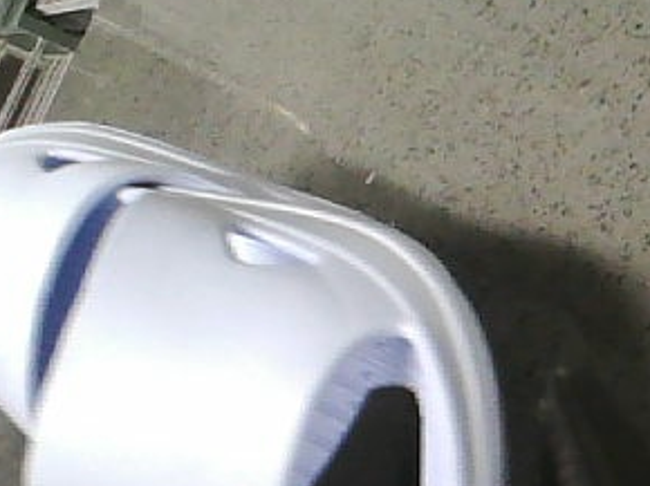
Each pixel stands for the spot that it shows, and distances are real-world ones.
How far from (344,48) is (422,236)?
147 mm

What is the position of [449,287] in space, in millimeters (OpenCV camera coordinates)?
(29, 11, 259)

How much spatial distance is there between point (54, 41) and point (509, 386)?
0.873 m

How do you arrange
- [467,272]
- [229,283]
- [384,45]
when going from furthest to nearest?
1. [384,45]
2. [467,272]
3. [229,283]

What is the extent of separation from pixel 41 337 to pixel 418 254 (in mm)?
122

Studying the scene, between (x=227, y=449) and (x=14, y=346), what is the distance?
10.0 centimetres

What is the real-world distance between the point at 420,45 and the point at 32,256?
0.184 m

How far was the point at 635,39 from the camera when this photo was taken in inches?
13.10

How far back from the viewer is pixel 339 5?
53.1cm

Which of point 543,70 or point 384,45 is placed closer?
point 543,70

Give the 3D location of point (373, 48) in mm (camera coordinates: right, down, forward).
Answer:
(21, -86, 482)

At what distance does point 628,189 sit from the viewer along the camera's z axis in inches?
12.19

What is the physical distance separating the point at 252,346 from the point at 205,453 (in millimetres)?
27

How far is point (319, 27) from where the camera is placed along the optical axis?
1.773 ft

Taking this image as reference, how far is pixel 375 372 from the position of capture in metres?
0.258

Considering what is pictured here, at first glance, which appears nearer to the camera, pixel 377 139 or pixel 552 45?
pixel 552 45

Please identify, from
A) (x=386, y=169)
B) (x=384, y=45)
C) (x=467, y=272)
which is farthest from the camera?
(x=384, y=45)

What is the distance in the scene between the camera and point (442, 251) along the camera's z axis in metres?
0.376

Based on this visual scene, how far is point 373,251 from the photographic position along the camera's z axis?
0.894ft

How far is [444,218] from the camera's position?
0.383 metres

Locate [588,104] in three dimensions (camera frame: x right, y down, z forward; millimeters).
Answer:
(84, -44, 341)

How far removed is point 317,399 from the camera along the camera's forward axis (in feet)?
0.834

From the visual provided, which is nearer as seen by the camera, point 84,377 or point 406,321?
point 406,321
